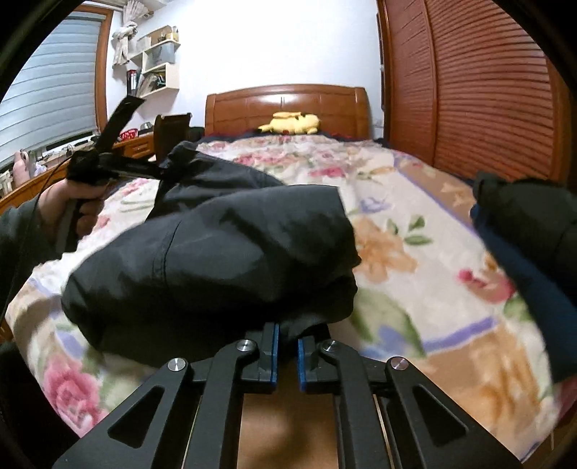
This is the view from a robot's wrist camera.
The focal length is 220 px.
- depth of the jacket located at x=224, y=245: 9.9 cm.
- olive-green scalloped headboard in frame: No.
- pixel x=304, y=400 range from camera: 10.6 cm.
